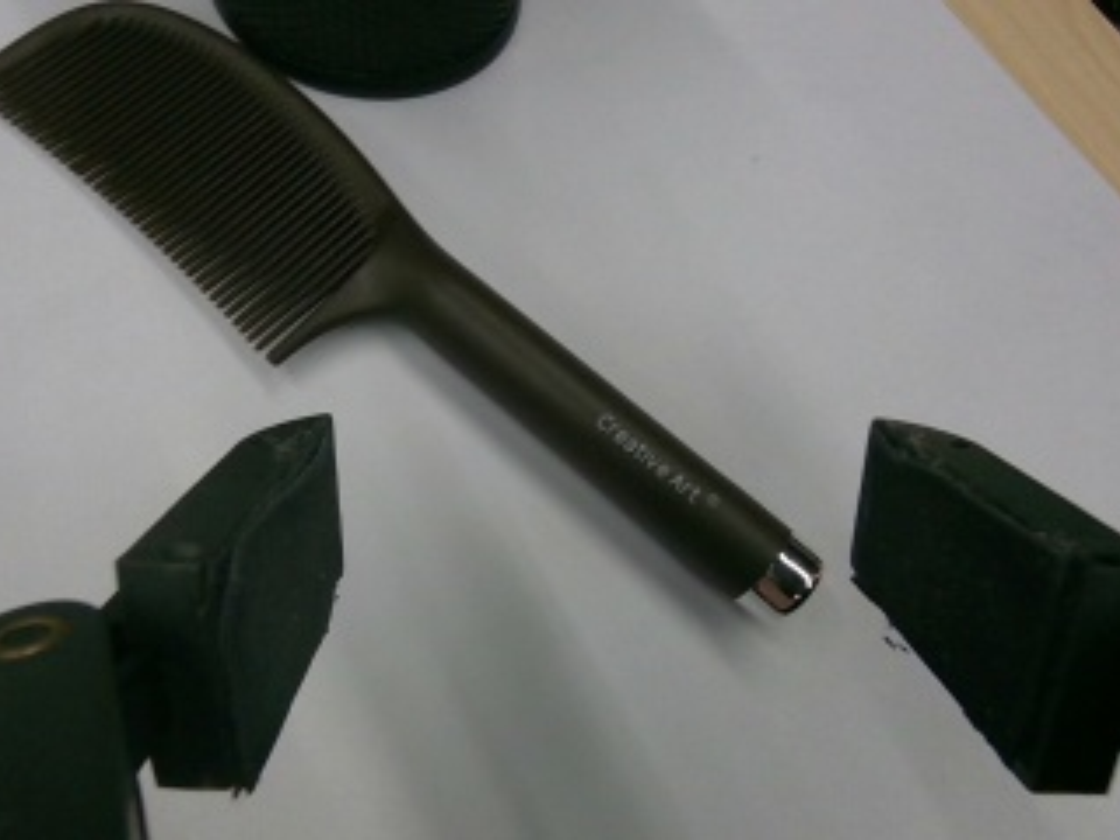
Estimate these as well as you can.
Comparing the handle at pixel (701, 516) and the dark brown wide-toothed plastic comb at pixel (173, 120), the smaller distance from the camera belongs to the handle.
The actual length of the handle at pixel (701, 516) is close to 11 centimeters.
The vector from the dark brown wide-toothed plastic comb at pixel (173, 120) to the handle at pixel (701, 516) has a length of 15 centimeters.
